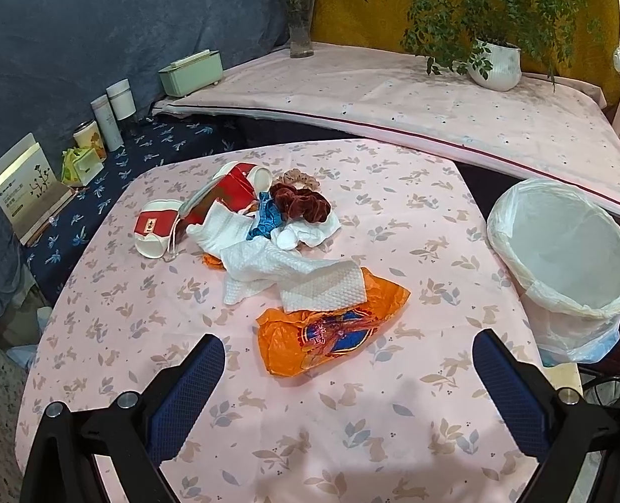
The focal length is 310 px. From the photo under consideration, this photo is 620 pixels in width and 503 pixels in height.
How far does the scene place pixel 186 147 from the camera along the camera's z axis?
29.13 inches

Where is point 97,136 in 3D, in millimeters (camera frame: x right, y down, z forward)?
(-674, -344, 736)

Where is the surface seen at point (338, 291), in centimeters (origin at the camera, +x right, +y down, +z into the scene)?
(2.7, 3.9, 29.8)

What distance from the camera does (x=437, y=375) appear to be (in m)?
0.25

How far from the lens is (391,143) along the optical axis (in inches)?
20.98

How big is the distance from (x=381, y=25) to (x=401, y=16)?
98 mm

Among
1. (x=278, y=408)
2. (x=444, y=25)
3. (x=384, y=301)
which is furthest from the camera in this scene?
(x=444, y=25)

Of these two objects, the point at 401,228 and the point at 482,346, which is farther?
the point at 401,228

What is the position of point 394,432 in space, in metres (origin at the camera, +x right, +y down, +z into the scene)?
(0.067, 0.154, 0.220)

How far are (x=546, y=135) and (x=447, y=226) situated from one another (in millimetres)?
378

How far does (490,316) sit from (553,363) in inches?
5.15

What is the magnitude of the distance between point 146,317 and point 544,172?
62.9 cm

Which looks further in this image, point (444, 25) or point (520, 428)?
point (444, 25)

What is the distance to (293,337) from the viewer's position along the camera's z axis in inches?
11.37

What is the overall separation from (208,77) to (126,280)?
764mm

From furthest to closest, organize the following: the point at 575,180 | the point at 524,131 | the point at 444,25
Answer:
the point at 444,25
the point at 524,131
the point at 575,180

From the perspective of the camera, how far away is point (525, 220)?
1.366 feet

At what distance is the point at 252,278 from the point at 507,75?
81.1 centimetres

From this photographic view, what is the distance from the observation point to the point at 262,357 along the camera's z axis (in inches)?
10.36

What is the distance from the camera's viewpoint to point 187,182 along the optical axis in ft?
1.79

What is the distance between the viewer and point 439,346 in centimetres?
26.6

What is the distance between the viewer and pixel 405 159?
49.3 centimetres

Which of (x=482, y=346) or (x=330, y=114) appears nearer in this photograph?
(x=482, y=346)
